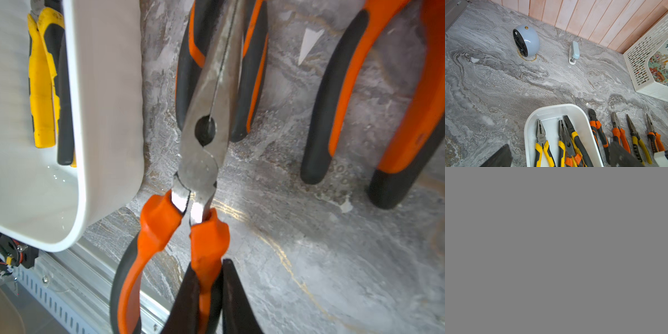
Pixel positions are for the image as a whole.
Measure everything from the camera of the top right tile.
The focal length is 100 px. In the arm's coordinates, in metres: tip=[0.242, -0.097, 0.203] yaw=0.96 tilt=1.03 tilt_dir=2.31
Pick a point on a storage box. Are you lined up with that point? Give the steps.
Storage box: pixel (552, 122)
Where the gripper would land if lowered straight down: (534, 150)
Error right in the picture ≈ 0.044 m
Error up in the picture ≈ 0.066 m
Picture right, in the arm's axes = (cos(yaw), sin(yaw)) = (cos(0.96), sin(0.96)) = (0.574, 0.819)
Picture up, in the arm's axes = (-sin(yaw), cos(yaw)) = (-0.819, 0.574)
Move = error right × picture right + error up × picture up = 0.044 × (0.574, 0.819) + 0.066 × (-0.819, 0.574) = (-0.029, 0.074) m
Goal = tip + move = (0.242, -0.097) + (-0.029, 0.074) = (0.213, -0.023) m
Distance to move = √((-0.029)² + 0.074²) = 0.079 m
Lined up (within 0.02 m)? 0.079 ≥ 0.02, so no
